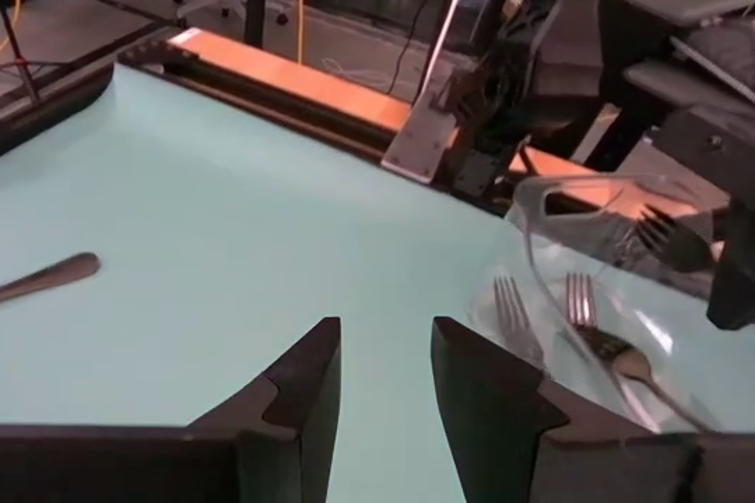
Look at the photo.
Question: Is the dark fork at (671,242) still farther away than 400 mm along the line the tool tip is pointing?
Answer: no

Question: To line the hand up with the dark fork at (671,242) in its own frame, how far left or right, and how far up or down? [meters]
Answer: right by 0.258 / down by 0.059

